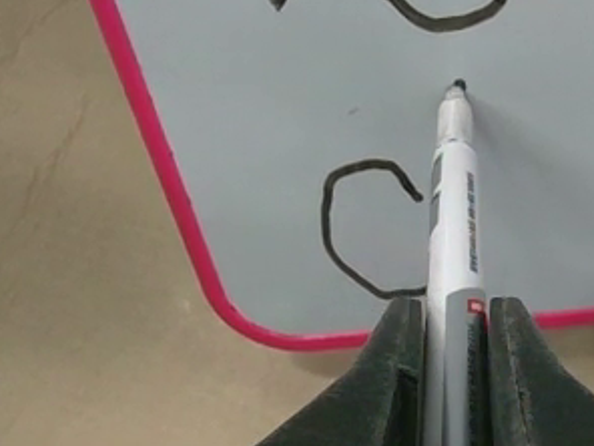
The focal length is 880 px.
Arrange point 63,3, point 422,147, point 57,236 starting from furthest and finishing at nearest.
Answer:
1. point 63,3
2. point 57,236
3. point 422,147

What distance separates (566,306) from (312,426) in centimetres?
16.4

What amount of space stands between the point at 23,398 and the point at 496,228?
0.577ft

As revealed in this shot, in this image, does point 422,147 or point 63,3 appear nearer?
point 422,147

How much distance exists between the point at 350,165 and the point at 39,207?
0.150m

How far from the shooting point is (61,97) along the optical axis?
344mm

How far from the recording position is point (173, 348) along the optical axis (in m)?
0.303

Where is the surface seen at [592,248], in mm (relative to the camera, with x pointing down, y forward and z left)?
(7, 225, -80)

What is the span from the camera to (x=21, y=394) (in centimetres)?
31.4

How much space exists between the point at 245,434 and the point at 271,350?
0.028 m

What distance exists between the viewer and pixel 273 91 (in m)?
0.216

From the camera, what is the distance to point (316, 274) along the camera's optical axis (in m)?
0.247

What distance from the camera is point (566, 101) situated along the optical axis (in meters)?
0.201

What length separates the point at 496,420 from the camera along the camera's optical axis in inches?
4.13

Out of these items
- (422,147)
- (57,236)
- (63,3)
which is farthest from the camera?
(63,3)

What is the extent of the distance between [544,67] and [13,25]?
23.4cm

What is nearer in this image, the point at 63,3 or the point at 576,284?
the point at 576,284

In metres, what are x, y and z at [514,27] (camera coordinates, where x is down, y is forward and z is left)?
(-0.044, 0.192, -0.049)

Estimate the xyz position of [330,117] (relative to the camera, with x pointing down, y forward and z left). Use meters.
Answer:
(-0.026, 0.218, -0.009)

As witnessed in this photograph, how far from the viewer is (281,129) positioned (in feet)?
0.730

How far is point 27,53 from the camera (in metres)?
0.355
